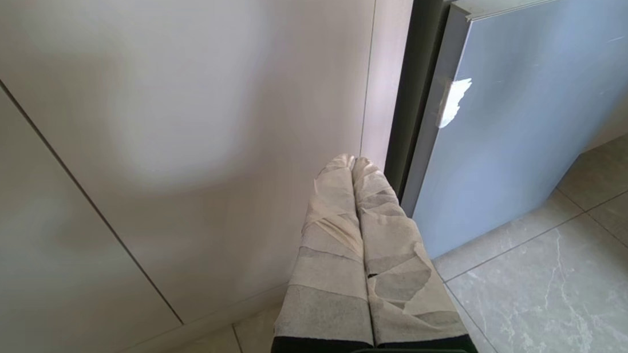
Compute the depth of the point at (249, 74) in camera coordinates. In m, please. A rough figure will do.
0.47 m
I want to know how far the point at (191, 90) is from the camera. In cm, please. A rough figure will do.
44 cm
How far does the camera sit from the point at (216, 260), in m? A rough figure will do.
0.70 m
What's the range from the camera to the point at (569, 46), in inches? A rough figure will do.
25 in
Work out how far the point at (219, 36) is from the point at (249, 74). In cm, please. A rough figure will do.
6 cm
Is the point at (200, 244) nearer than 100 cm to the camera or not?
yes
